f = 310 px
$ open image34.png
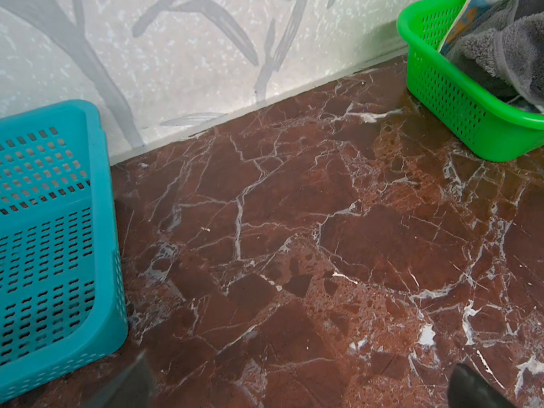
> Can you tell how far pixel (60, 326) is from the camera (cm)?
32.2 centimetres
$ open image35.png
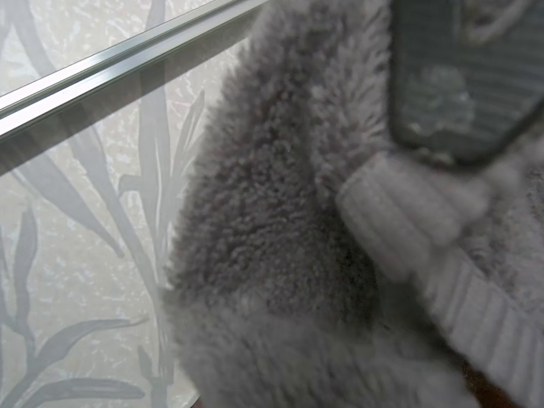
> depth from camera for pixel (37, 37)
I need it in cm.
37.9 centimetres
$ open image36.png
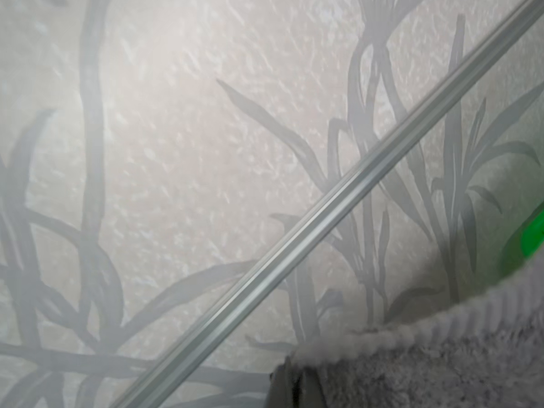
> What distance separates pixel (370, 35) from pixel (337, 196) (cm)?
22.5 centimetres
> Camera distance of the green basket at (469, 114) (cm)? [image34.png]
36.4 centimetres
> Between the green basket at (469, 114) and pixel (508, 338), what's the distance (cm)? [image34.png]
24.2 centimetres
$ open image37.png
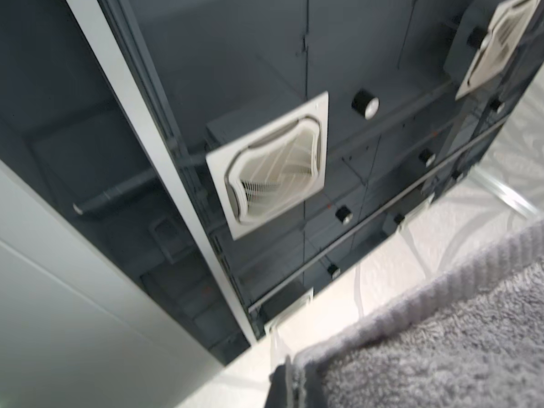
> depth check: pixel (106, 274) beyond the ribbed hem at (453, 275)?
Yes
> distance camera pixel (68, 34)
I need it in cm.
178.0 centimetres
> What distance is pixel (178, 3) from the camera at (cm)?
192.3 centimetres
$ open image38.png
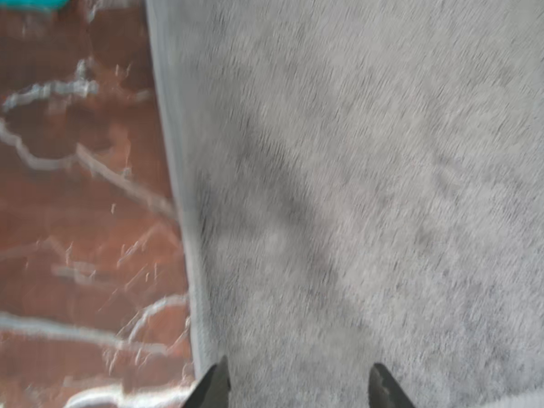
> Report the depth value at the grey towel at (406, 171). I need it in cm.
22.5 centimetres
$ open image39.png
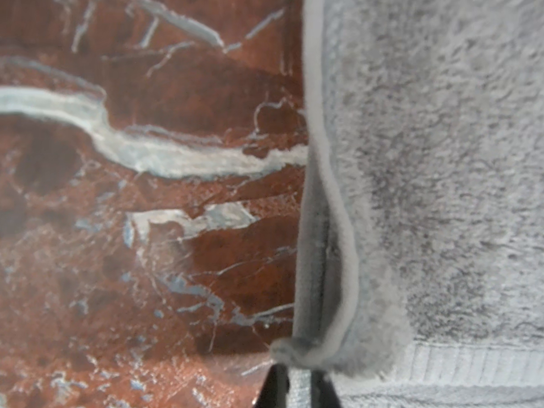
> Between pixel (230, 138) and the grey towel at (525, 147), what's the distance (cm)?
7.6 centimetres
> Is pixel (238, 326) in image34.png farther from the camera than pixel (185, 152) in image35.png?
No
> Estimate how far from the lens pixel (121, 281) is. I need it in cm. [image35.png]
42.4 centimetres
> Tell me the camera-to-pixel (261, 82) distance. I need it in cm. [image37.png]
260.7 centimetres
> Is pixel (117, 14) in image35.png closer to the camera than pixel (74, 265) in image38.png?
No
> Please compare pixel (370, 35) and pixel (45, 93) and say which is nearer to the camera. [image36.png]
Pixel (45, 93)
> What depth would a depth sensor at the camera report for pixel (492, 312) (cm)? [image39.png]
9.2 centimetres
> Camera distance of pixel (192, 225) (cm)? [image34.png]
37.8 centimetres
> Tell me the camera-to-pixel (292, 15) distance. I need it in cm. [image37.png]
240.3 centimetres
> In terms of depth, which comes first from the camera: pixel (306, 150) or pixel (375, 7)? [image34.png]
Pixel (306, 150)
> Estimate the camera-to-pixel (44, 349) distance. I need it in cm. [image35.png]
38.4 centimetres
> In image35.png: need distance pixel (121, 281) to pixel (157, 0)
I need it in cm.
36.2 centimetres
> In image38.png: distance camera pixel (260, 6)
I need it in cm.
22.3 centimetres
